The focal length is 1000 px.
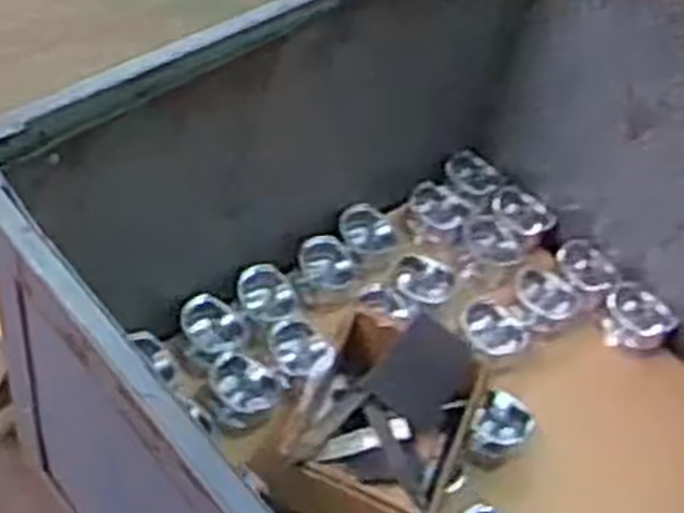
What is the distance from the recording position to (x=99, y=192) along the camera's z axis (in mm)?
901

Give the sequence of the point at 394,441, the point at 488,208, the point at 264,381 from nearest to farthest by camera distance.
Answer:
the point at 394,441
the point at 264,381
the point at 488,208

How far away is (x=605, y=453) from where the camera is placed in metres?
1.35

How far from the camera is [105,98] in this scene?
2.557 feet

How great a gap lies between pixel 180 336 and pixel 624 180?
1.771ft

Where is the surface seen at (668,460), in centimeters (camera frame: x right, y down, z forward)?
(39.0, 24.6, 129.8)

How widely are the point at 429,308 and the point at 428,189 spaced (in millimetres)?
187

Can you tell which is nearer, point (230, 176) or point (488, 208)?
point (230, 176)

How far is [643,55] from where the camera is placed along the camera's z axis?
111.7cm

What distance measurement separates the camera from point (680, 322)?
4.004 ft

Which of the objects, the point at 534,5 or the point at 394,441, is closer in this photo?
the point at 394,441

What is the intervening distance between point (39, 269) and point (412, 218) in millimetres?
681

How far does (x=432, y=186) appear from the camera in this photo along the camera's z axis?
4.189ft

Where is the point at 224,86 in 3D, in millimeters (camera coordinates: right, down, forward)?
(-116, -169, 980)

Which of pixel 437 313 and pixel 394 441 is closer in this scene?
pixel 394 441

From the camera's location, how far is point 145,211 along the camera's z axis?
97.2 cm

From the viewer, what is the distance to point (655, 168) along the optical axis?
1167mm

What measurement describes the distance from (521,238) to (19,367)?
0.64 meters

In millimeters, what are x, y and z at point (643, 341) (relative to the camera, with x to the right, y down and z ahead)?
(339, 95, 1209)

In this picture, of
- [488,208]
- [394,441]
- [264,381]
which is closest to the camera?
[394,441]

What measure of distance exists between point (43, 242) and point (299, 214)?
1.740 feet

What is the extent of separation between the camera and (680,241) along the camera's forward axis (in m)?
1.18

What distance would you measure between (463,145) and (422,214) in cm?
10.5
